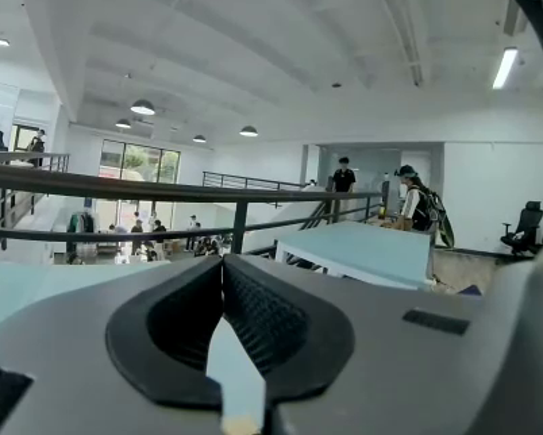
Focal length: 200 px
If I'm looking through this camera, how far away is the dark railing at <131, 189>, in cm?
Estimated at 65.5 centimeters.

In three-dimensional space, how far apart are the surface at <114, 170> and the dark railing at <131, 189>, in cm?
My estimate is 563.2 centimeters.

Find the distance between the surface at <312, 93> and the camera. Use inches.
Around 195.9 inches.

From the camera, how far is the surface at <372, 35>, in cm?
The surface at <372, 35> sits about 249.7 centimeters away.

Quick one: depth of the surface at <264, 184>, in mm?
That's 5782 millimeters.

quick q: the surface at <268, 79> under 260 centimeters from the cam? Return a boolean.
False

